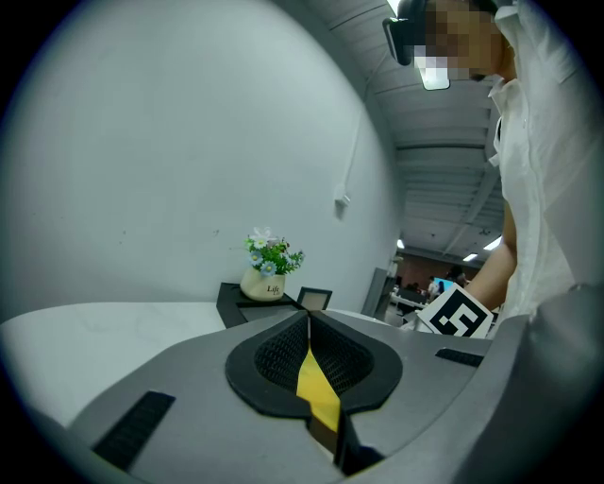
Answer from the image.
1. Straight-line distance, the spot at [323, 285] to the box at pixel [232, 301], in cm?
56.0 cm.
2. What's the z-distance of the spot at [269, 177] from the camera, in cm?
44.7 cm.
3. Give the depth of the spot at [323, 285] relative to the camera. Report lengths in cm.
78.0 cm.
4. Which is closer: the box at pixel [232, 301], the spot at [365, 250]?
The box at pixel [232, 301].
5. Need the closer of the spot at [315, 182] and the spot at [418, 259] to the camera.
The spot at [315, 182].
6. Depth estimate for the spot at [199, 206], please. Report lengths in cm.
32.4 cm.
